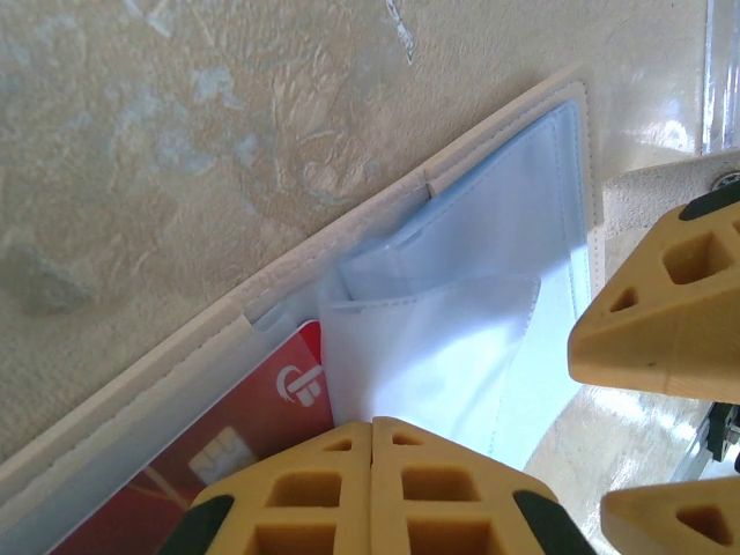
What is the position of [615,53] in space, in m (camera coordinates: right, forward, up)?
(0.074, 0.132, 0.065)

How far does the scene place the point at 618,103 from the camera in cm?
13.9

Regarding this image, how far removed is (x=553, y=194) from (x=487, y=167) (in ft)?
0.100

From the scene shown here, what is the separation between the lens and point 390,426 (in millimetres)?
86

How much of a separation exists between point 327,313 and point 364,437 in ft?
0.077

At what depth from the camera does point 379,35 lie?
0.261 feet

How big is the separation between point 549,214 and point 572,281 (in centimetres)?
3.0

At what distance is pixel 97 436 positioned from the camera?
0.066m

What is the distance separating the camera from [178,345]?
0.230 feet

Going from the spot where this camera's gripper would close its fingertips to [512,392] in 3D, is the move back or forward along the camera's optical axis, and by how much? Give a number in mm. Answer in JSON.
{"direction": "forward", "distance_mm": 40}

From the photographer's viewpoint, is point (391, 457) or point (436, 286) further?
point (436, 286)

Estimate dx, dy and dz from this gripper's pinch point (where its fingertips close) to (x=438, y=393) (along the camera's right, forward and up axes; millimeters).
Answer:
(16, 12, 6)

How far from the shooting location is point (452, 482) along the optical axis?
73 millimetres

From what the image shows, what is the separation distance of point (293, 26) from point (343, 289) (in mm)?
45

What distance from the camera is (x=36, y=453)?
0.061m

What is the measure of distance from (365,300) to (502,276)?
0.043 metres

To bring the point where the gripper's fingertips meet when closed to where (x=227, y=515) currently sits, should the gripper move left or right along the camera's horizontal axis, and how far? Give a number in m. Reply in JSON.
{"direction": "left", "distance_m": 0.019}

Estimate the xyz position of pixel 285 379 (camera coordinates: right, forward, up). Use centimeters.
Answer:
(-1.4, 8.1, -1.9)

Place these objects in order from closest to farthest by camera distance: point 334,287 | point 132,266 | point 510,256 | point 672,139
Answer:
1. point 132,266
2. point 334,287
3. point 510,256
4. point 672,139

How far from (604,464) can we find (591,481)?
0.013 meters

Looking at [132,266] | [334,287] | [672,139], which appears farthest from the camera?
[672,139]

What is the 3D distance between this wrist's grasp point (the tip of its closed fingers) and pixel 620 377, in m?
0.056

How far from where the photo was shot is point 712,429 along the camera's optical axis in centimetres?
36.5

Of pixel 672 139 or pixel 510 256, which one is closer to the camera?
pixel 510 256

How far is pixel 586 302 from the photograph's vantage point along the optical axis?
5.96 inches

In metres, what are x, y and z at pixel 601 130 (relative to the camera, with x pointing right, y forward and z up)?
(0.073, 0.137, 0.044)
